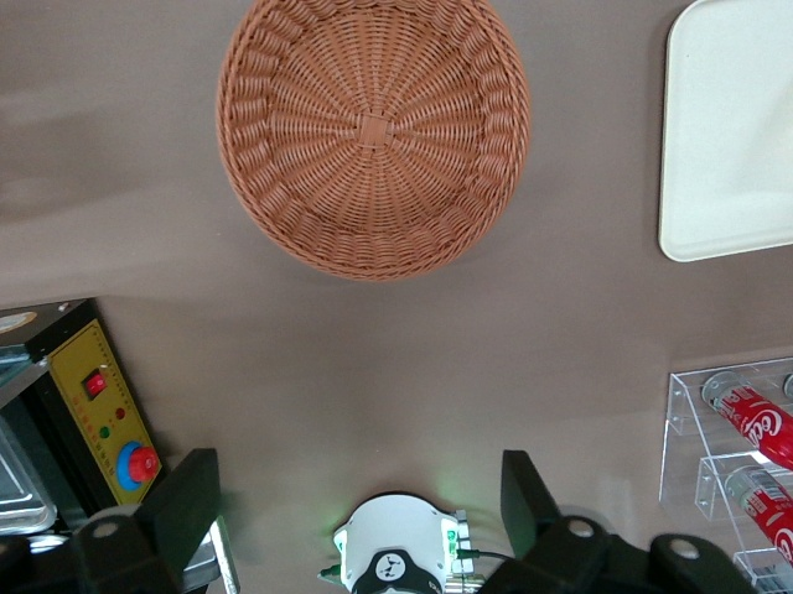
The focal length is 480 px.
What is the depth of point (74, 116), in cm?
48.7
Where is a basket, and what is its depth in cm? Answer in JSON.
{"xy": [373, 116], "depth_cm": 48.1}
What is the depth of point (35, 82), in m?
0.474
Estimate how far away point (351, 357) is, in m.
0.608
